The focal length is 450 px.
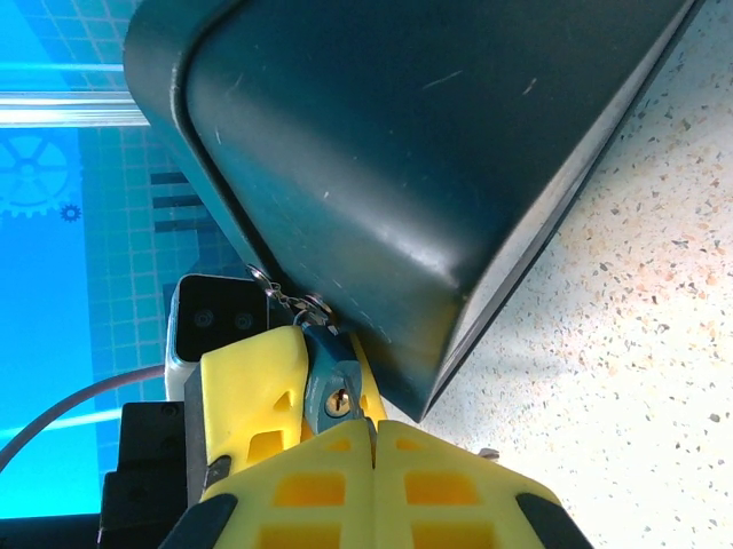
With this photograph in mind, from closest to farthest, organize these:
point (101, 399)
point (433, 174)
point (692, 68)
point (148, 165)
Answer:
point (433, 174) → point (692, 68) → point (101, 399) → point (148, 165)

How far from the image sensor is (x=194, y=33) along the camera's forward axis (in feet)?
0.255

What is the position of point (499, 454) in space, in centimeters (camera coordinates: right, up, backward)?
(9.4, -12.6, -32.0)

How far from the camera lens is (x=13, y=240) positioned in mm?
696

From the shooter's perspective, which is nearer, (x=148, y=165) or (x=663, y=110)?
(x=663, y=110)

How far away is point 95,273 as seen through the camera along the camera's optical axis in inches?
28.11

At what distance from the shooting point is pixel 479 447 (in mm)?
349

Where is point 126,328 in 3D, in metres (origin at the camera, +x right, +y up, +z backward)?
(-0.384, -0.079, -0.709)

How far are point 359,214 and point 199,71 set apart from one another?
0.040 m

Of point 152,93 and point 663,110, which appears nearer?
point 152,93

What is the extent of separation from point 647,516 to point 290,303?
189 millimetres

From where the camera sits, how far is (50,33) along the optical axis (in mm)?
612

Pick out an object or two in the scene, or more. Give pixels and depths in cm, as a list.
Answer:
- box [389, 172]: 6.7 cm
- padlock [330, 383]: 11.4 cm
- speckled table [641, 343]: 19.3 cm

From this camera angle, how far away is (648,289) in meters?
0.186

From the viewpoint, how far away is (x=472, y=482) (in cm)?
6.8

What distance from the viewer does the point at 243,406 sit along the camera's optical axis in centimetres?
11.8

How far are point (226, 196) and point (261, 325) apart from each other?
117 millimetres

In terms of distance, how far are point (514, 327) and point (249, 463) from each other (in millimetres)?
208
